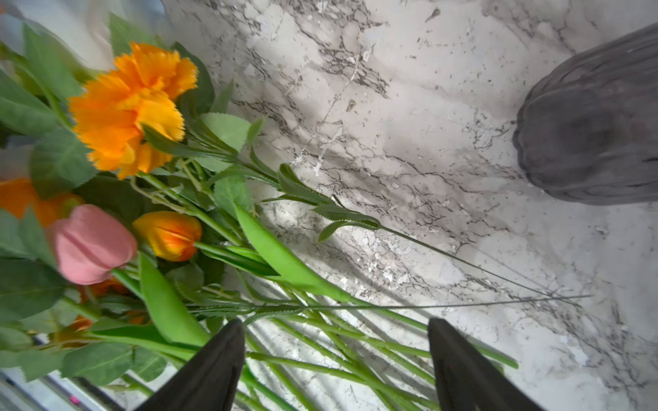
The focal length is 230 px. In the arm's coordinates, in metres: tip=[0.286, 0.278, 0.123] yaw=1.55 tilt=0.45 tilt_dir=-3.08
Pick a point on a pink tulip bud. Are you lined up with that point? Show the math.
Pink tulip bud: pixel (92, 243)
Going straight down, the gripper lands at: (337, 261)
Offset right in the picture ≈ -0.136 m
Offset up in the picture ≈ 0.029 m
Picture right, in the arm's axes = (cos(yaw), sin(yaw)) = (cos(1.55), sin(1.55)) = (0.021, 1.000)
Picture up, in the arm's axes = (-sin(yaw), cos(yaw)) = (-1.000, 0.021)
Move = offset right × picture right + offset up × picture up = -0.136 × (0.021, 1.000) + 0.029 × (-1.000, 0.021) = (-0.032, -0.135) m
New position = tip + move = (0.286, 0.278) + (-0.032, -0.135) = (0.254, 0.143) m
Length of the move = √((-0.032)² + (-0.135)²) = 0.139 m
Lined up (within 0.02 m)? 0.139 ≥ 0.02, so no
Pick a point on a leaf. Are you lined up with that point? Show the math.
Leaf: pixel (62, 169)
Going straight down, the gripper lands at: (337, 261)
Offset right in the picture ≈ -0.170 m
Offset up in the picture ≈ 0.069 m
Picture right, in the arm's axes = (cos(yaw), sin(yaw)) = (cos(1.55), sin(1.55)) = (0.021, 1.000)
Picture up, in the arm's axes = (-sin(yaw), cos(yaw)) = (-1.000, 0.021)
Move = offset right × picture right + offset up × picture up = -0.170 × (0.021, 1.000) + 0.069 × (-1.000, 0.021) = (-0.073, -0.169) m
New position = tip + move = (0.286, 0.278) + (-0.073, -0.169) = (0.213, 0.109) m
Length of the move = √((-0.073)² + (-0.169)²) = 0.184 m
Lined up (within 0.02 m)? 0.184 ≥ 0.02, so no
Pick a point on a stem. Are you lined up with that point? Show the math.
Stem: pixel (133, 384)
Going straight down, the gripper lands at: (337, 261)
Offset right in the picture ≈ -0.189 m
Offset up in the picture ≈ -0.109 m
Picture right, in the arm's axes = (cos(yaw), sin(yaw)) = (cos(1.55), sin(1.55)) = (0.021, 1.000)
Picture up, in the arm's axes = (-sin(yaw), cos(yaw)) = (-1.000, 0.021)
Move = offset right × picture right + offset up × picture up = -0.189 × (0.021, 1.000) + (-0.109) × (-1.000, 0.021) = (0.105, -0.191) m
New position = tip + move = (0.286, 0.278) + (0.105, -0.191) = (0.391, 0.087) m
Length of the move = √(0.105² + (-0.191)²) = 0.218 m
Lined up (within 0.02 m)? 0.218 ≥ 0.02, so no
